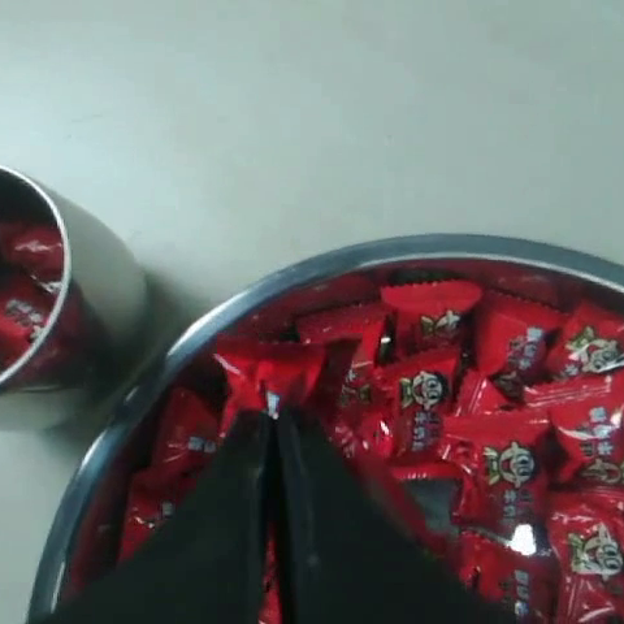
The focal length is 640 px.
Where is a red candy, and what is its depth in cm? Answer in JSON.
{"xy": [598, 341], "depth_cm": 18.7}
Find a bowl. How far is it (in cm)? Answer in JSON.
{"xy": [558, 276], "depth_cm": 18.5}
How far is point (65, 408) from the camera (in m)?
0.192
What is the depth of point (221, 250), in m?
0.236
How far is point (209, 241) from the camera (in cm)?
23.7
